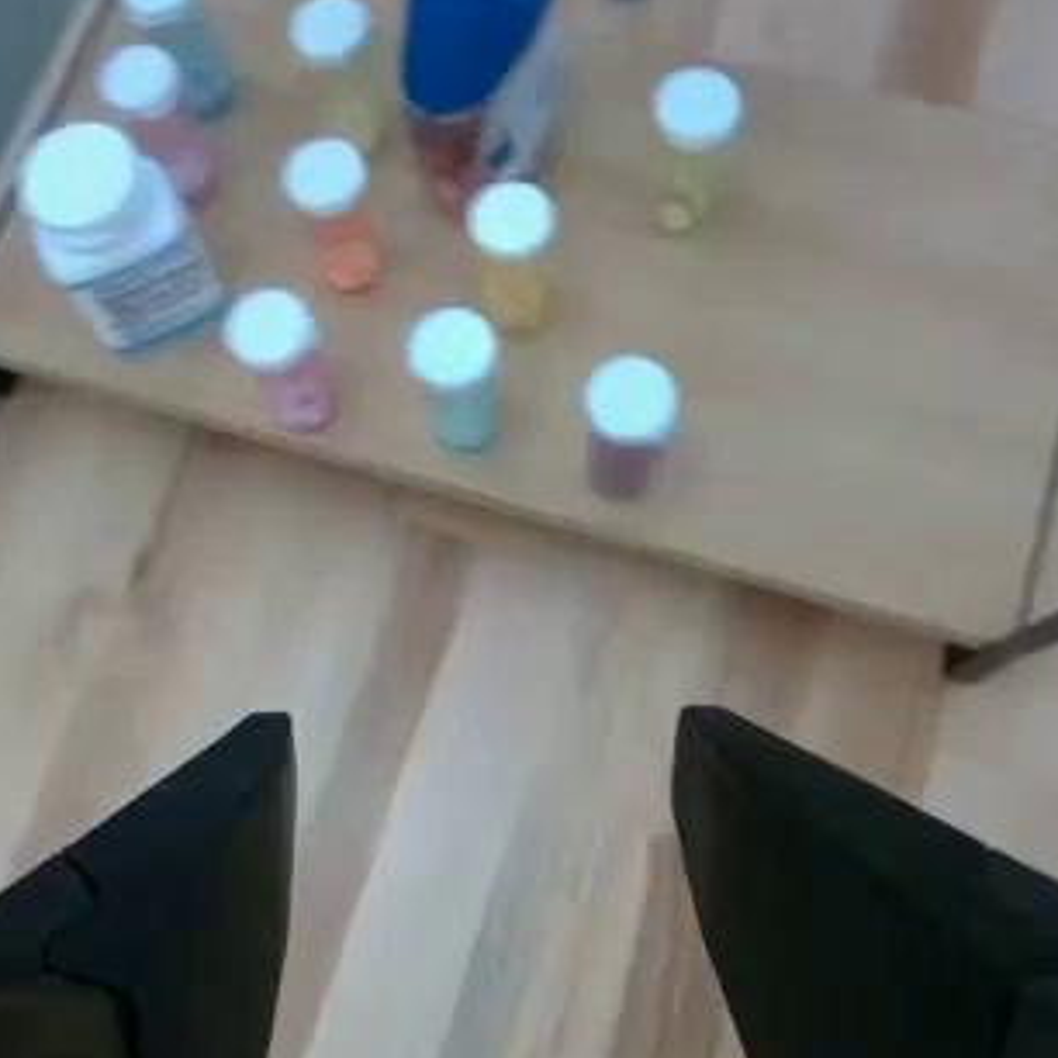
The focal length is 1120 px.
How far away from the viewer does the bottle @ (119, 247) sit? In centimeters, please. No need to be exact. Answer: 37cm
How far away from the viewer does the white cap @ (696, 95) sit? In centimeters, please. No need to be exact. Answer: 36cm
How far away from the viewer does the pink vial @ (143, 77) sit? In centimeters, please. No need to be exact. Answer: 39cm
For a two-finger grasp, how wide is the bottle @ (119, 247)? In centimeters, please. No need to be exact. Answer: 5cm
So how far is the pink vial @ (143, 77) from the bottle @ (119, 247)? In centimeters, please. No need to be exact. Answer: 7cm
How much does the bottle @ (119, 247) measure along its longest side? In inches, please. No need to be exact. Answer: 3in
